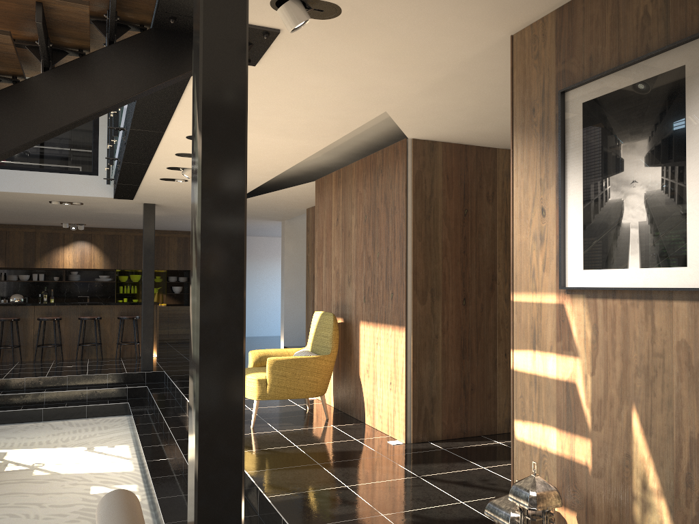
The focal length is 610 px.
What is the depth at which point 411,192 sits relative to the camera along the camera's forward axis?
538 centimetres

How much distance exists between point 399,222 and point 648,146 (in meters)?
3.18

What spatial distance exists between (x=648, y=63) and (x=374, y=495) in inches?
118

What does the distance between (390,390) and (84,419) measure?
528cm

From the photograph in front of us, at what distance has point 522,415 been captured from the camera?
9.94 feet

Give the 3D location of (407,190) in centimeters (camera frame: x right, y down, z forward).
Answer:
(51, -71, 539)

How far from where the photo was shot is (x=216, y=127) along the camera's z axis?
2.21m

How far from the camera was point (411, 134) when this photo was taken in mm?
5221

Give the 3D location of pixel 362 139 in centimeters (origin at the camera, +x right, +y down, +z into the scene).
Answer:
(14, -146, 674)

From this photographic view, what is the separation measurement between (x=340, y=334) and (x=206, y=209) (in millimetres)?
4635

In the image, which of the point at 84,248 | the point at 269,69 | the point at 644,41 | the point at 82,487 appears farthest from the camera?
the point at 84,248

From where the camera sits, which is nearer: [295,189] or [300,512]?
[300,512]

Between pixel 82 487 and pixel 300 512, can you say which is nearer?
pixel 300 512

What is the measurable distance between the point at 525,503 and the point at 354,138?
16.1ft

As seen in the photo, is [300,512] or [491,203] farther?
[491,203]

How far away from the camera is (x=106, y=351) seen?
37.2ft

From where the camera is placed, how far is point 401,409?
5.35 m

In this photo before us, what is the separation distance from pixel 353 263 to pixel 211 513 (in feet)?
14.3

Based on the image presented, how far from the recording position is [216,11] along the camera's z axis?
2217 millimetres

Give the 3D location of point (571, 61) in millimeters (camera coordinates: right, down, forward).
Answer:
(1009, -953, 2756)

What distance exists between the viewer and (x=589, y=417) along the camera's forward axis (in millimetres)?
2625

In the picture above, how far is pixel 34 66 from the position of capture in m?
3.22

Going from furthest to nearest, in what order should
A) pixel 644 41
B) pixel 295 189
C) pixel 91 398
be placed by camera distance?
1. pixel 91 398
2. pixel 295 189
3. pixel 644 41
